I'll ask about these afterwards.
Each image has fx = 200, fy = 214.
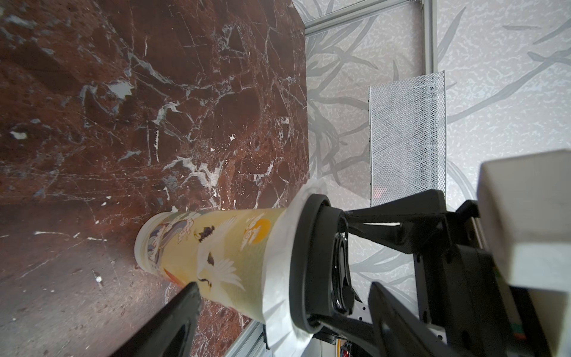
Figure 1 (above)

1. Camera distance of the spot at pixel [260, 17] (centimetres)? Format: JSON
{"answer_cm": 41.4}
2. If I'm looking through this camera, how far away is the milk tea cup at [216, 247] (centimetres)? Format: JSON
{"answer_cm": 14.3}
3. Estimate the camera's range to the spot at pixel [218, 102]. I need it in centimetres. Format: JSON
{"answer_cm": 30.2}
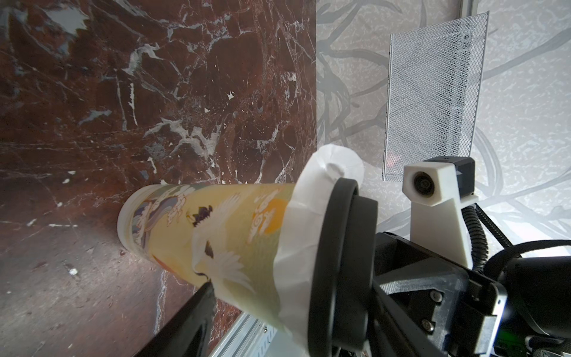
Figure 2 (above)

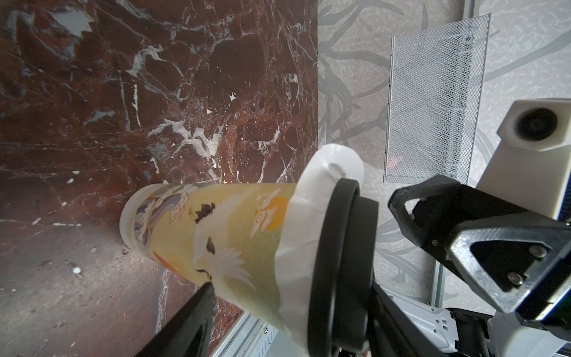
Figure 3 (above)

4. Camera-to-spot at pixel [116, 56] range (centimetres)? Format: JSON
{"answer_cm": 15.5}
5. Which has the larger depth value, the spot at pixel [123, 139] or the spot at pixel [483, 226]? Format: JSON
{"answer": "spot at pixel [123, 139]"}
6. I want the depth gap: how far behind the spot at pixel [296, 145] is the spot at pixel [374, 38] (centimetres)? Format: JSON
{"answer_cm": 10.4}
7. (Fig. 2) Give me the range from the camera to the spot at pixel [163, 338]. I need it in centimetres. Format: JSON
{"answer_cm": 6.2}
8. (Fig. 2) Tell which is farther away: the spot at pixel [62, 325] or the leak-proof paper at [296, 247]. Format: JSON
{"answer": "spot at pixel [62, 325]"}
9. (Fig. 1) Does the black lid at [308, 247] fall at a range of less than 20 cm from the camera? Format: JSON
{"answer": true}
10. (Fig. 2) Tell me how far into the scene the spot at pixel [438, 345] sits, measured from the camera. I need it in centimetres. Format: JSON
{"answer_cm": 14.3}
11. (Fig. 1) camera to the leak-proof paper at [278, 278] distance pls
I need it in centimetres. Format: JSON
{"answer_cm": 10.8}
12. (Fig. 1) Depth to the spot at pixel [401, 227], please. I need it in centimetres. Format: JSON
{"answer_cm": 16.0}
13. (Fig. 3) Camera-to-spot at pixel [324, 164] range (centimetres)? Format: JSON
{"answer_cm": 9.6}
